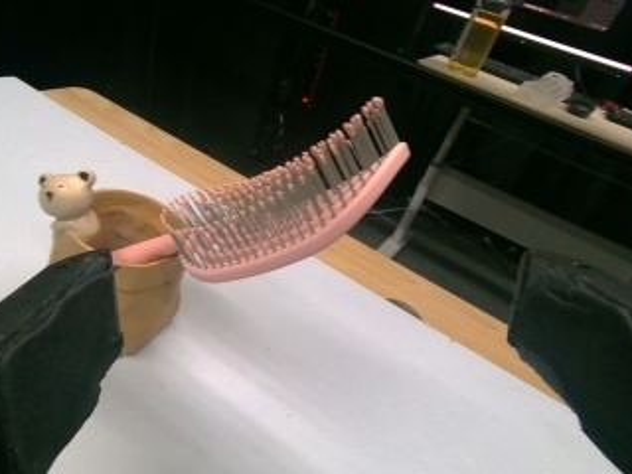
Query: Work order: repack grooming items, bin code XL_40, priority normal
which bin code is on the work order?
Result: XL_40
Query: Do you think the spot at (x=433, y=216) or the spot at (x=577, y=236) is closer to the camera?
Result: spot at (x=577, y=236)
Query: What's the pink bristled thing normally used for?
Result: Brushing or detangling hair
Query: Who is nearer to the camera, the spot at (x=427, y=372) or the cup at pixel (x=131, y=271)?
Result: cup at pixel (x=131, y=271)
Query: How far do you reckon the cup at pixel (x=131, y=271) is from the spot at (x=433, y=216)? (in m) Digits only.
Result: 2.0
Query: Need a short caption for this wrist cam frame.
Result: Hairbrush resting in a bear-decorated pot
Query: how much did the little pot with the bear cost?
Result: Can't tell from the photo
